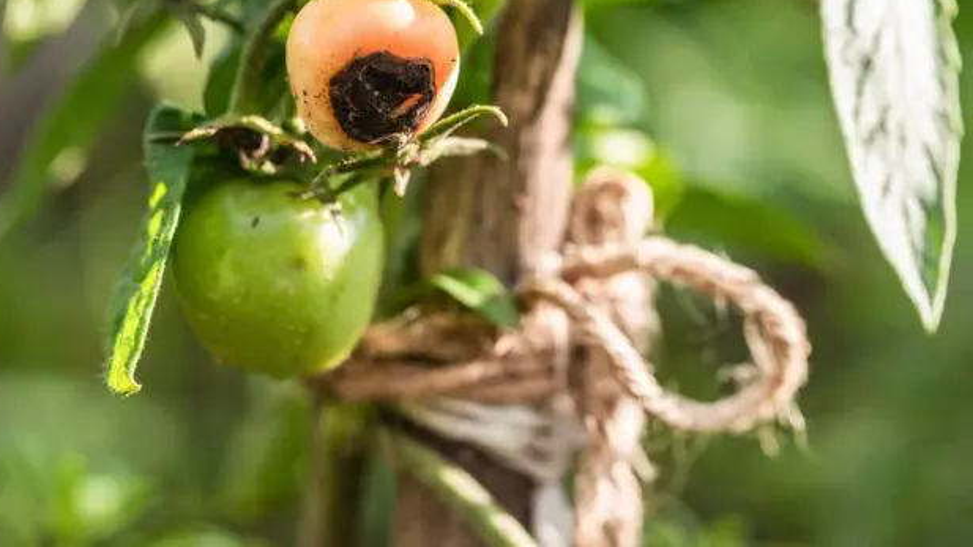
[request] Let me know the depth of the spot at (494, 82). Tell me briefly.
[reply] About 621 mm from the camera.
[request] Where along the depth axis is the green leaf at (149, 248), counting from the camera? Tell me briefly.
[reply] Estimated at 516 mm.
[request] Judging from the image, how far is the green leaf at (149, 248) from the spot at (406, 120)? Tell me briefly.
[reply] Just about 72 mm.
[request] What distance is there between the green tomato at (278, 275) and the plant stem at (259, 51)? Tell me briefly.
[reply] Best guess: 55 mm.
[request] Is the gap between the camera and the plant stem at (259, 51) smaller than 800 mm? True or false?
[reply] true
